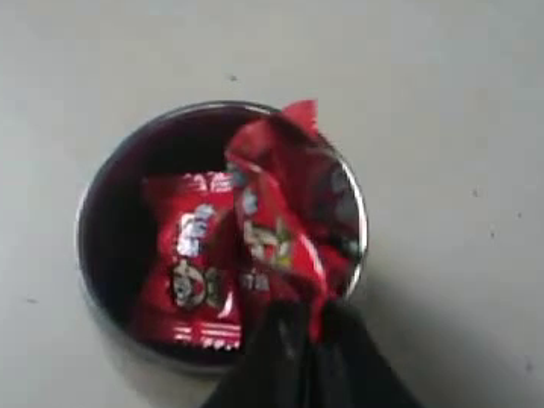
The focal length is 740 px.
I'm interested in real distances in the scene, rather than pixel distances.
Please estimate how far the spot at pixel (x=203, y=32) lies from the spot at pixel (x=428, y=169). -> roughly 9.9 cm
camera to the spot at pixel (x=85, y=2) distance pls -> 28.8 cm.
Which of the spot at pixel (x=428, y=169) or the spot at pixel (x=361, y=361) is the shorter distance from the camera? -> The spot at pixel (x=361, y=361) is closer to the camera.
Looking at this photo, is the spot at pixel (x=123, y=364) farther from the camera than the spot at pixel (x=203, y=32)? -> no
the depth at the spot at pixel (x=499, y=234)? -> 24.9 cm from the camera.
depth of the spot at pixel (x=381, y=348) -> The camera is 23.5 cm from the spot at pixel (x=381, y=348).
